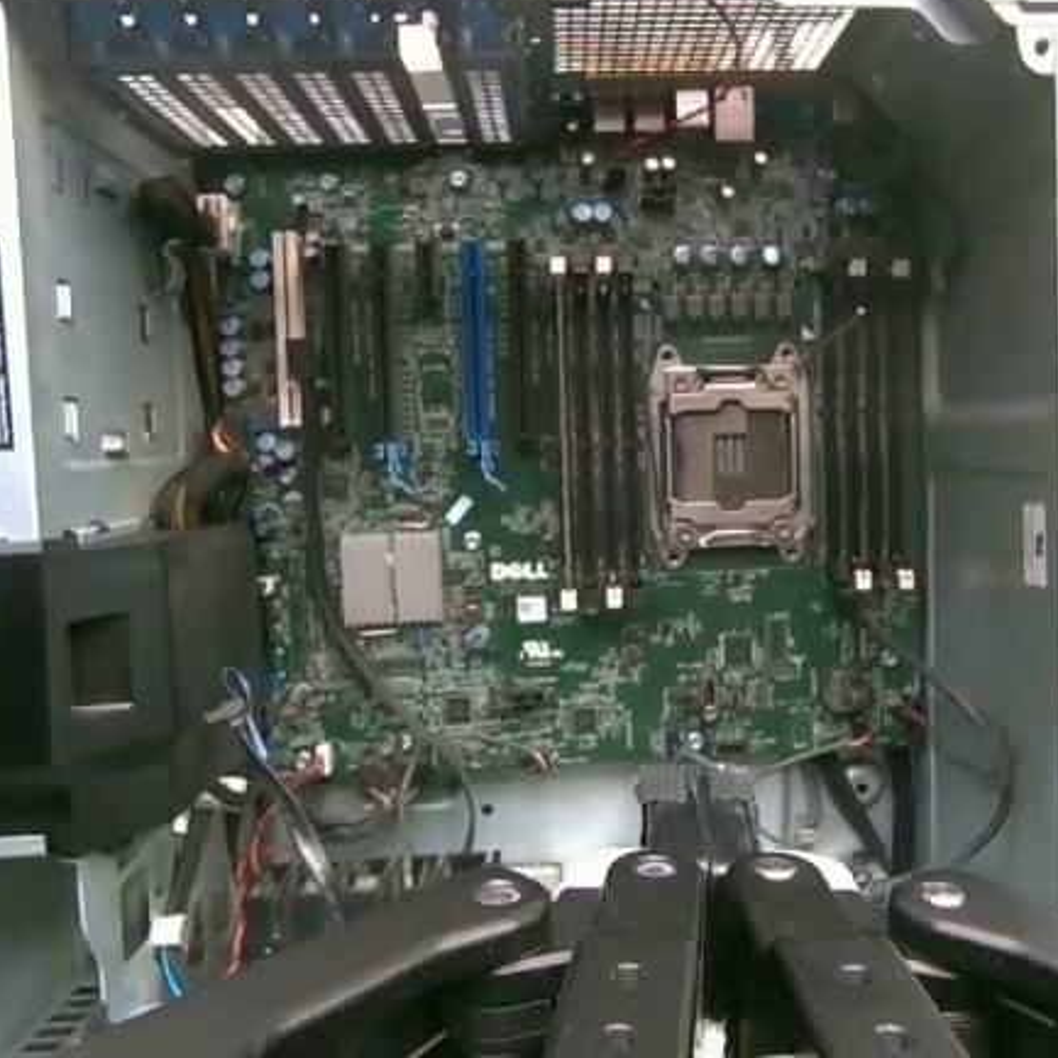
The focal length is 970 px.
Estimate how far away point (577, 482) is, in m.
0.440
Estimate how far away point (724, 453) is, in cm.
44.5
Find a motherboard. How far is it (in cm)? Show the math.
Pixel: (614, 460)
Opposite edges: (557, 151), (591, 761)
Size in pixels = √((591 − 557)² + (761 − 151)²) = 611 px
Real size ≈ 28.1 cm
Depth = focal length × real size ÷ size in pixels = 970 × 28.1 ÷ 611 = 44.6 cm
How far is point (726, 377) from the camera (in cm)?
44.2
